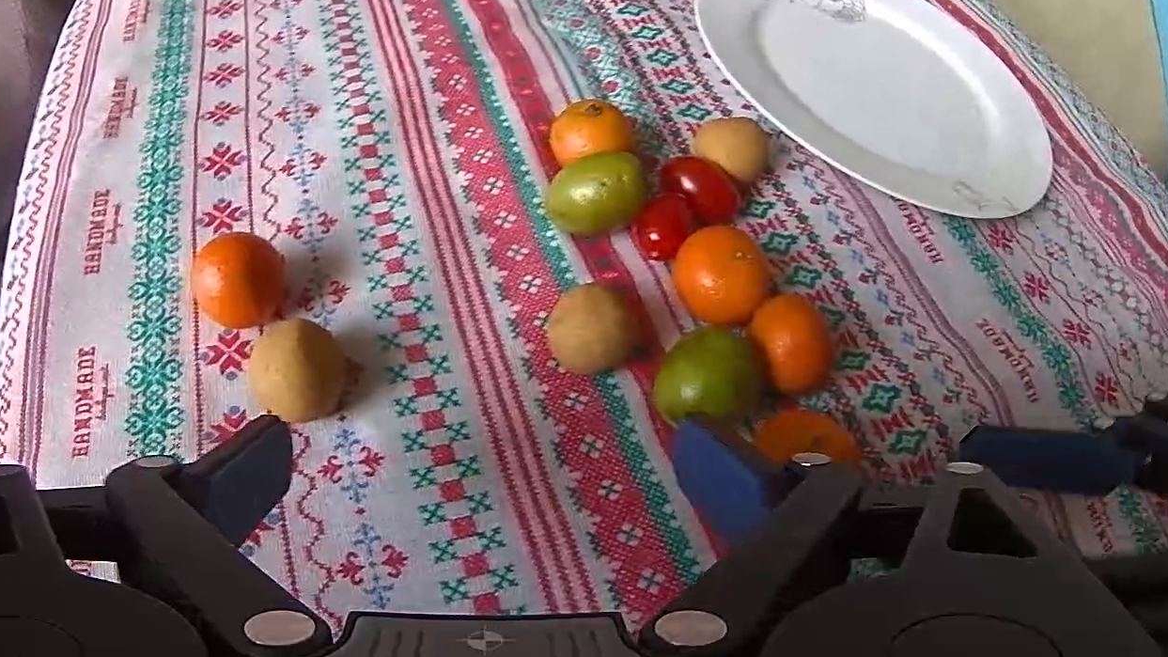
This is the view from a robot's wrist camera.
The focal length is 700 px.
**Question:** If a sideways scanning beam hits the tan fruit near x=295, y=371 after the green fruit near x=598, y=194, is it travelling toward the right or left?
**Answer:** left

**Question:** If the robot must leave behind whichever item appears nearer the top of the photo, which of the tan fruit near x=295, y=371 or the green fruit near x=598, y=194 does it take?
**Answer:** the tan fruit

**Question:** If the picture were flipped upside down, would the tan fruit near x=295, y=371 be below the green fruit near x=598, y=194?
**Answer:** no

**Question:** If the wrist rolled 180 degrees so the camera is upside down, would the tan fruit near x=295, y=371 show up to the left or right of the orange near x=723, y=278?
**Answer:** right

